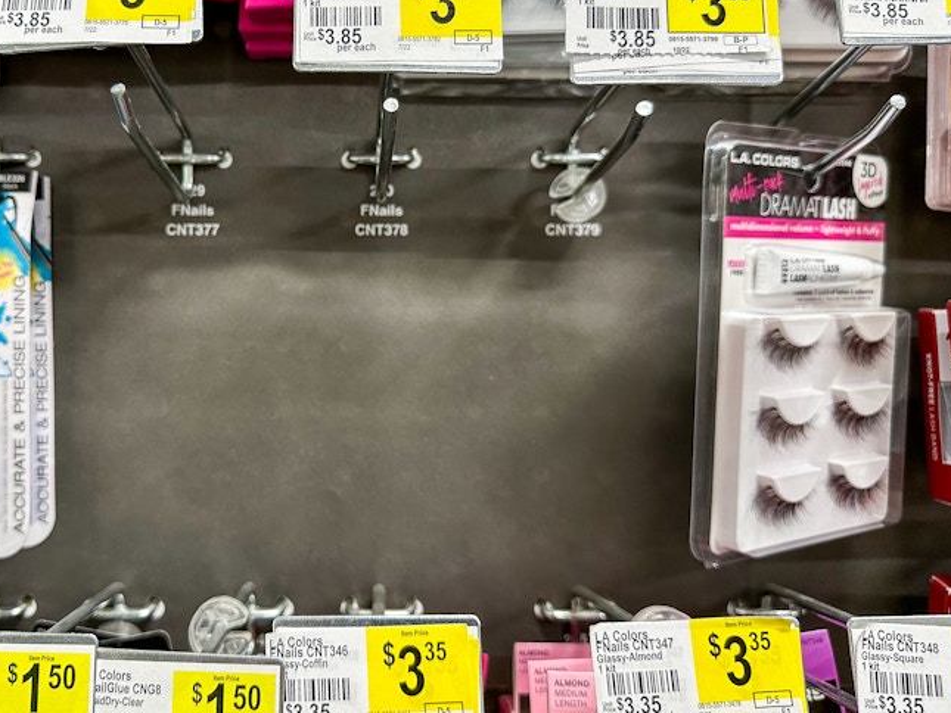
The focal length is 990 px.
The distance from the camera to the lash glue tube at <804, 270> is thirty-seven centimetres.
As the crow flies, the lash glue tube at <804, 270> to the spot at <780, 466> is seven centimetres.
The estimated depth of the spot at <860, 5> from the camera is twenty-eight centimetres.
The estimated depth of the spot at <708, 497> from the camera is thirty-eight centimetres.
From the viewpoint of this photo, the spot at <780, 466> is thirty-seven centimetres away.
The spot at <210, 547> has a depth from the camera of forty centimetres.
